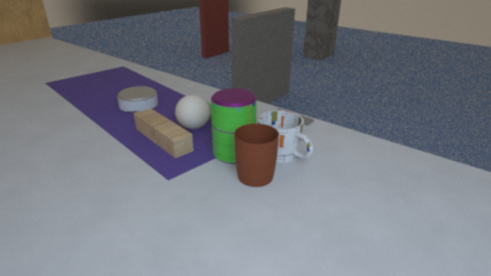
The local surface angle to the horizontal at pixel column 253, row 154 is 89 degrees.
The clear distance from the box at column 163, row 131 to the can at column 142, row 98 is 6.1 cm.
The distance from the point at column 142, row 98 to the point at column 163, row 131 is 17.5 cm.
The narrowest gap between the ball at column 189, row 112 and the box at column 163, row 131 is 2.0 cm.
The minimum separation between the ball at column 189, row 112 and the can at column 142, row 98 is 9.7 cm.
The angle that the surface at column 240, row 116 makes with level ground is 90 degrees.
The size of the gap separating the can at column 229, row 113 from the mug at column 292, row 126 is 0.5 cm.
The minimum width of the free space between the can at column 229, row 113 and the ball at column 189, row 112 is 6.1 cm.
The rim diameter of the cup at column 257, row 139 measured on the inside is 6.4 cm.
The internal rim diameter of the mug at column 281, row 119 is 7.1 cm.
